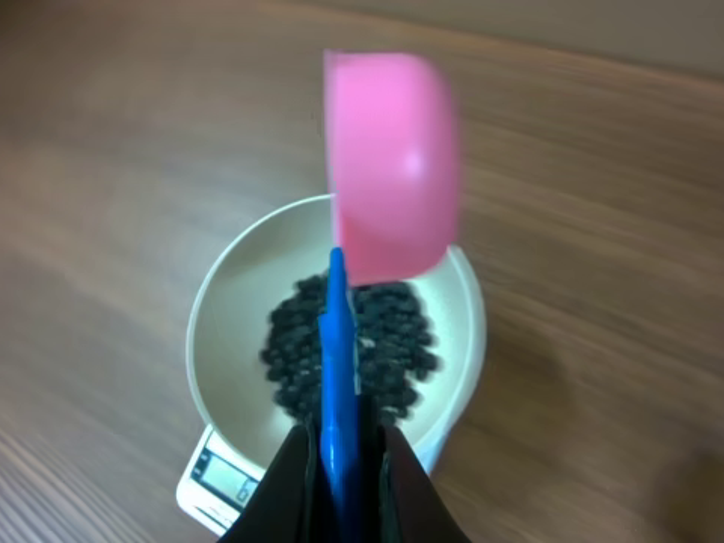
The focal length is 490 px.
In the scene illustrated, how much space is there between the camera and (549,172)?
0.393 meters

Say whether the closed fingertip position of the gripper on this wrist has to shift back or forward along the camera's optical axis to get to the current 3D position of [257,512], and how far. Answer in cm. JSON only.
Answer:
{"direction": "back", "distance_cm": 3.2}

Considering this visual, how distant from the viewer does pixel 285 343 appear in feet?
1.091

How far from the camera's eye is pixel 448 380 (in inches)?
11.64

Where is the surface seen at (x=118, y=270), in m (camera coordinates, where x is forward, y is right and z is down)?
(0.448, -0.227, -0.001)

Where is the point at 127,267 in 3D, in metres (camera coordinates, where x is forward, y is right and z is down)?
(0.447, -0.218, -0.003)

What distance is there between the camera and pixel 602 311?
344 millimetres

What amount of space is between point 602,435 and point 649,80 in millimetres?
289

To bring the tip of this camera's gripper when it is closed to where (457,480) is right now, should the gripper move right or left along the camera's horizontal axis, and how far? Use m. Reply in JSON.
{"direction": "right", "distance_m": 0.065}

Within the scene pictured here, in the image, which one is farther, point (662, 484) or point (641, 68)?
point (641, 68)

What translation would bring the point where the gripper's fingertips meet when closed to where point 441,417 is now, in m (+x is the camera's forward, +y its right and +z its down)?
(0.154, 0.043, 0.039)

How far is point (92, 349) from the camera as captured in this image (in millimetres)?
421

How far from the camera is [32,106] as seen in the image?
1.866ft

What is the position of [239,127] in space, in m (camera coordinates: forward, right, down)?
(0.483, -0.123, -0.143)

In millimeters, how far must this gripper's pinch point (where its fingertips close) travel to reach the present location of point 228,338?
235

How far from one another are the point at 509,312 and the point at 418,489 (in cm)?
30.5

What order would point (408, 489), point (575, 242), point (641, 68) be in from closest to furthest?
point (408, 489)
point (575, 242)
point (641, 68)

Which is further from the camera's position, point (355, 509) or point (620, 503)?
point (620, 503)

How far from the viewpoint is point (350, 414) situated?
0.081 m

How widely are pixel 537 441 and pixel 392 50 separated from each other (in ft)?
1.222

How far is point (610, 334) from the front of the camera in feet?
1.106

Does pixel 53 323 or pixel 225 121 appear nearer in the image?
pixel 53 323

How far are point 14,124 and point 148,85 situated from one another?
0.179m

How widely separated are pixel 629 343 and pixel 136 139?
0.492 meters

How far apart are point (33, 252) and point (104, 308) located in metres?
0.119

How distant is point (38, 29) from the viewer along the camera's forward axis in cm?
62.9

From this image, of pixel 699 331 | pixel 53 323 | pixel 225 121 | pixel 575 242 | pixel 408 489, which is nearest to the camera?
pixel 408 489
